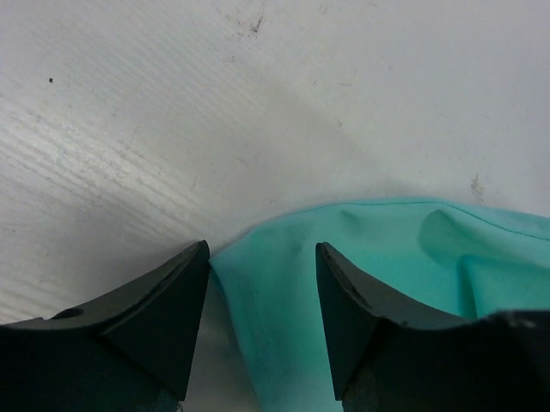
When the spot at pixel (152, 326) and the cloth @ (387, 249) are compared by distance to the camera, the closer is the spot at pixel (152, 326).
The distance of the spot at pixel (545, 261) from the cloth @ (387, 249) is about 11.8 cm.
The camera is separated from the spot at pixel (95, 375) by 6.0 cm.
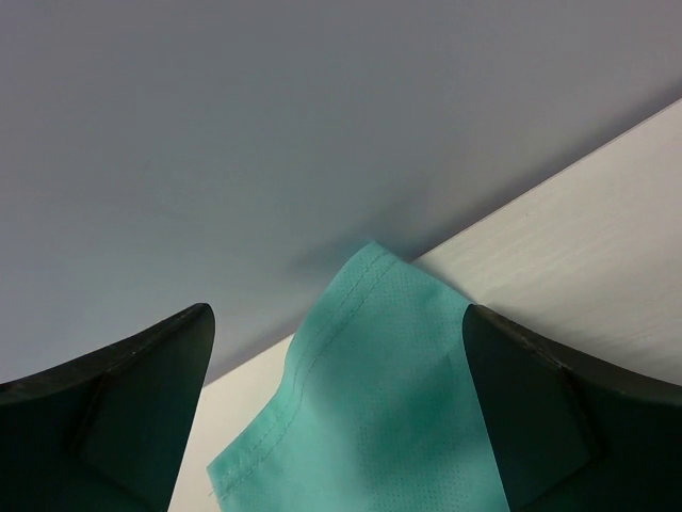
When the spot at pixel (508, 258) and the back wall @ (266, 128) are compared by distance to the camera, the closer is the back wall @ (266, 128).
The distance of the spot at pixel (484, 401) from the back wall @ (266, 128) is about 10.3 cm.
The camera is separated from the spot at pixel (44, 415) by 6.5 cm.
